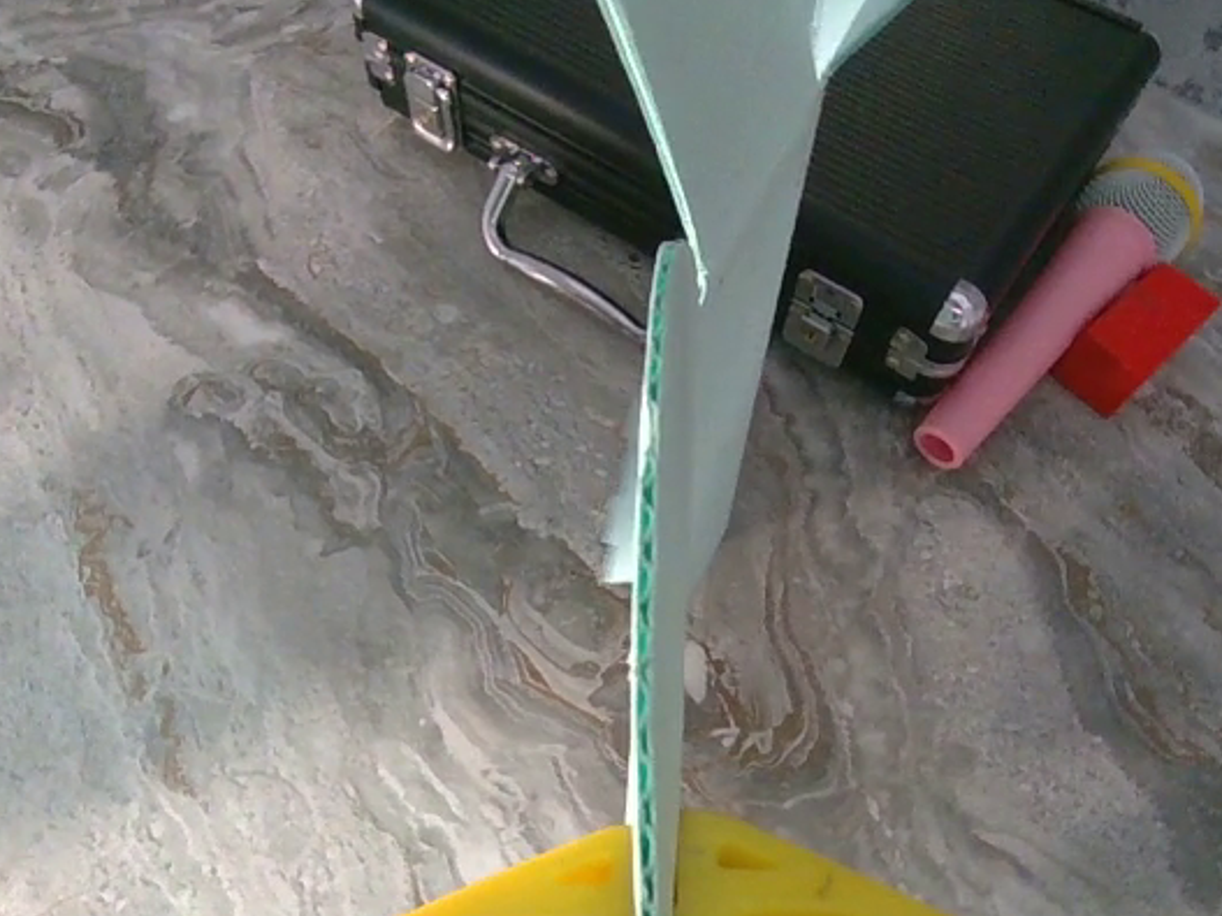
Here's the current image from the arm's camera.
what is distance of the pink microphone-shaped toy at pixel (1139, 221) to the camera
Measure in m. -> Approx. 0.367m.
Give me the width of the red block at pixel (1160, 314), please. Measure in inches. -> Approx. 1.2in.
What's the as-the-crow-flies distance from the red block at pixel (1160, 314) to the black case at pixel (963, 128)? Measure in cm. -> Approx. 10.9cm.
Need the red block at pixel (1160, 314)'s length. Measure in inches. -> Approx. 2.6in.
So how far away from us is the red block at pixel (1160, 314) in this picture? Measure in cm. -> Approx. 36.2cm.
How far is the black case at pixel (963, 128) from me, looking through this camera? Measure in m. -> Approx. 0.351m.
